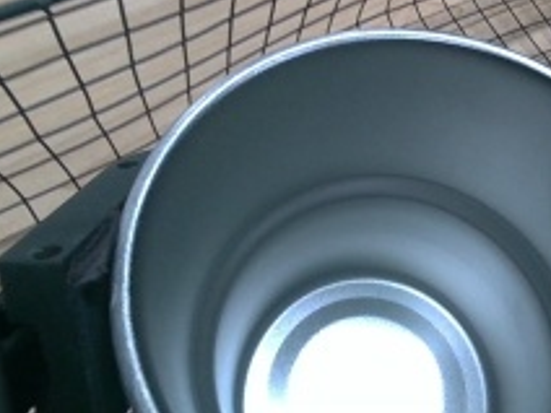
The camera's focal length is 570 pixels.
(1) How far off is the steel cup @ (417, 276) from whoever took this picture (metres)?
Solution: 0.104 metres
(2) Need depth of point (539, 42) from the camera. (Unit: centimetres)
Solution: 21.0 centimetres
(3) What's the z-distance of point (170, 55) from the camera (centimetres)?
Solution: 19.6 centimetres
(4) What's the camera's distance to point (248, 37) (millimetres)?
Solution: 199 millimetres
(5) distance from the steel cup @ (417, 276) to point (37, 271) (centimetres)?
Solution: 6.3 centimetres
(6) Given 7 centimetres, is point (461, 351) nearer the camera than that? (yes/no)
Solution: No
